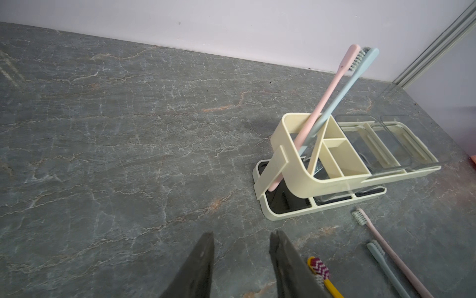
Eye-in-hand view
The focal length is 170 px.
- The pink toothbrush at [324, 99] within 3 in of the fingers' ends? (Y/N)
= N
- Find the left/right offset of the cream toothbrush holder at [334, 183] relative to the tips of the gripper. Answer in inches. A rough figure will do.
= right by 3
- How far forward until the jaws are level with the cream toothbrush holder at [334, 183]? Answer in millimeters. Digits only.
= 59
